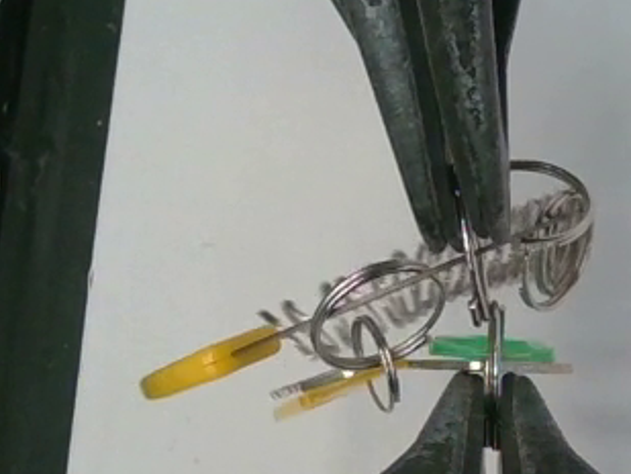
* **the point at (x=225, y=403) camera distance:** 34.2 centimetres.
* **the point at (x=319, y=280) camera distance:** 35.4 centimetres.
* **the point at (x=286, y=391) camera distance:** 33.0 centimetres.
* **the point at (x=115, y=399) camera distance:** 33.8 centimetres.
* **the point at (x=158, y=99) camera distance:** 35.8 centimetres.
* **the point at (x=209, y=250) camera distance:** 35.1 centimetres.
